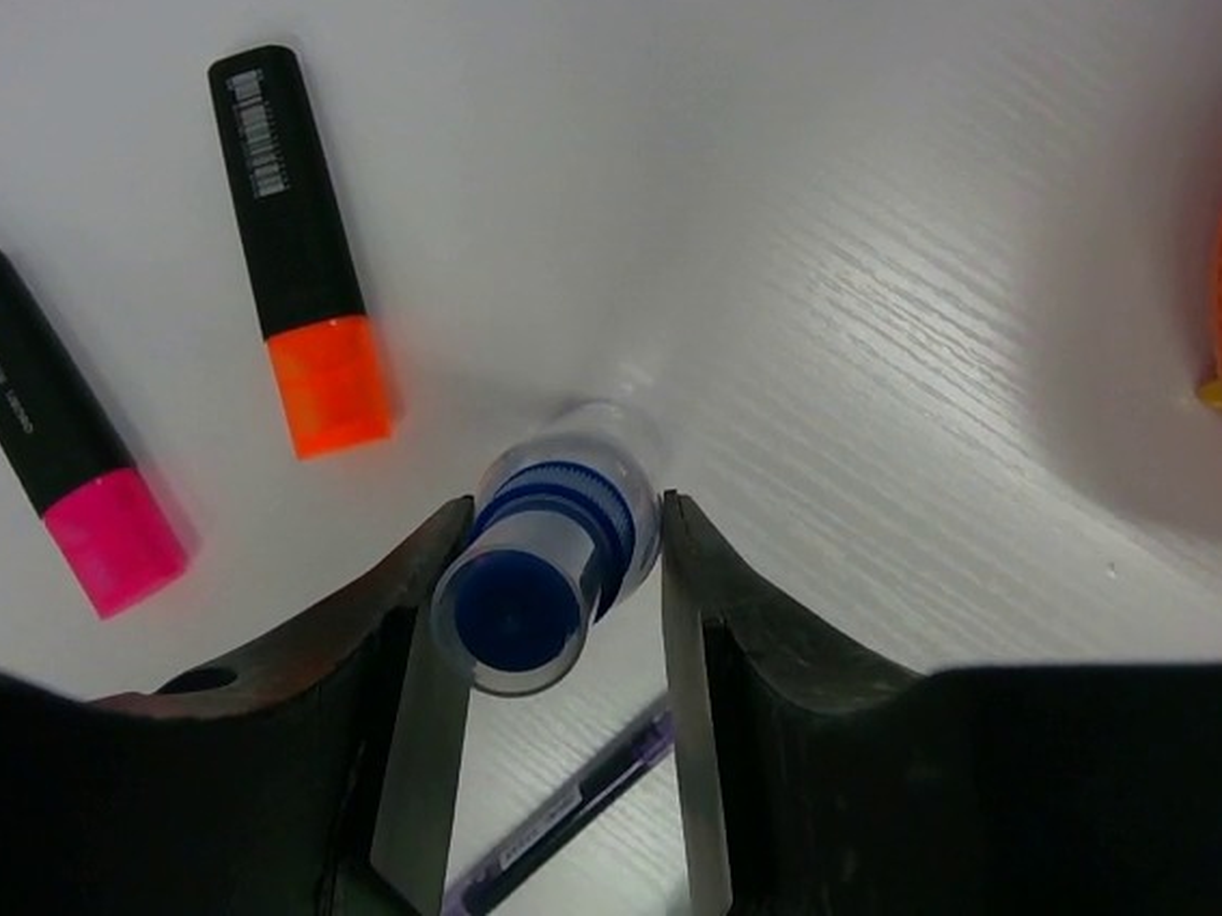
Tell me which of the pink-capped marker at x=87, y=490 and the blue-capped bottle is more distant from the lens.
The pink-capped marker.
Is the orange-capped marker at x=311, y=311's width under 1.7 in? (Y/N)
Y.
How far does the camera sit from the orange-capped marker at x=311, y=311?
Approximately 8.4 in.
How far is the pink-capped marker at x=87, y=490 away from the blue-capped bottle at x=565, y=529?
Approximately 6.5 in.
